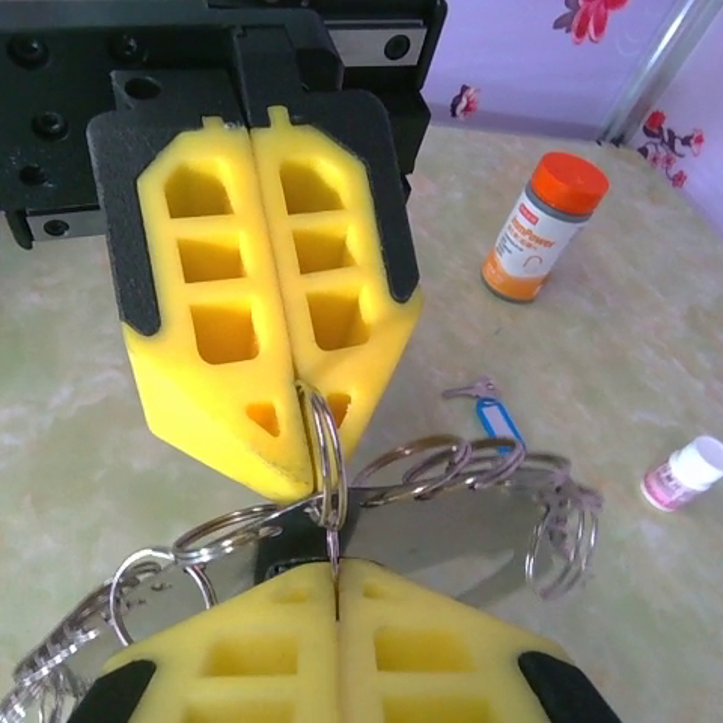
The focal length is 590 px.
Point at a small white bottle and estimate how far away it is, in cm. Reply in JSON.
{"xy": [693, 467], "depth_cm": 34.9}
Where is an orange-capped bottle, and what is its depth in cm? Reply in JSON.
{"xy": [567, 187], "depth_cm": 40.0}
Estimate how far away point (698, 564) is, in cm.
35.7
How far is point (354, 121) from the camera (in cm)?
10.6
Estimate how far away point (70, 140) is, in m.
0.12
